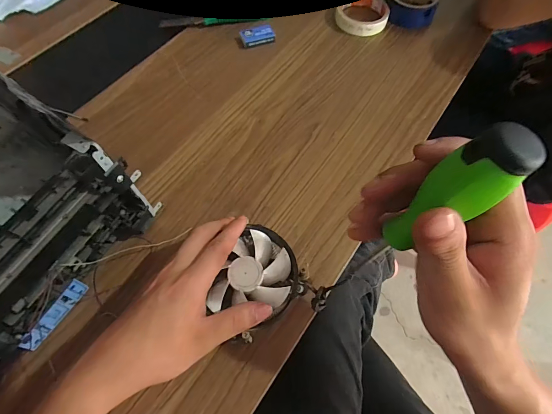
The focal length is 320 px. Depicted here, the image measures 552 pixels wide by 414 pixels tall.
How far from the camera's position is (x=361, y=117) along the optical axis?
45.7cm

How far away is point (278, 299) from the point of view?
0.908ft

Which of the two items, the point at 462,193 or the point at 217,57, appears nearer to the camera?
the point at 462,193

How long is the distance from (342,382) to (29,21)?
0.75m

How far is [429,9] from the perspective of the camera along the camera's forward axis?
20.40 inches

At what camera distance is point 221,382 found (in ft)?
1.00

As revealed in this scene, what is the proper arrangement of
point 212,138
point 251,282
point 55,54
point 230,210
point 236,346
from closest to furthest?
point 251,282, point 236,346, point 230,210, point 212,138, point 55,54

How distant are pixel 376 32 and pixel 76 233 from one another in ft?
1.72

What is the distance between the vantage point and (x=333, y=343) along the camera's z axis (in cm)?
39.0

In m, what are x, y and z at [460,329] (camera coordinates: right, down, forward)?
(0.100, 0.067, 0.173)

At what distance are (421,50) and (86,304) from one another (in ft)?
1.93

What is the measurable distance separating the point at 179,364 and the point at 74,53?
0.90 metres

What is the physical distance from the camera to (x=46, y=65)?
0.77m

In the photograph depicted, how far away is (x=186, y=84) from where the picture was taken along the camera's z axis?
0.48 m

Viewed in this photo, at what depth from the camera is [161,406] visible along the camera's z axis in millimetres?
294

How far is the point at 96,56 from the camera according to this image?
2.859 ft

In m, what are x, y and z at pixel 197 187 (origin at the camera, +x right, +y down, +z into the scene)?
(-0.099, -0.024, 0.401)

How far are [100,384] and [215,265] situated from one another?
109 mm

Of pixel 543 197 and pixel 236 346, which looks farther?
pixel 543 197

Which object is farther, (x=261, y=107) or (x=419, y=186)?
(x=261, y=107)

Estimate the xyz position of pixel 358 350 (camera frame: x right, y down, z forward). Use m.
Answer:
(0.106, 0.186, 0.414)

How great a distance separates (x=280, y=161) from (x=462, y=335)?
294 mm

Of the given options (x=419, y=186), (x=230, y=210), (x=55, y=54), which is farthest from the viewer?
(x=55, y=54)
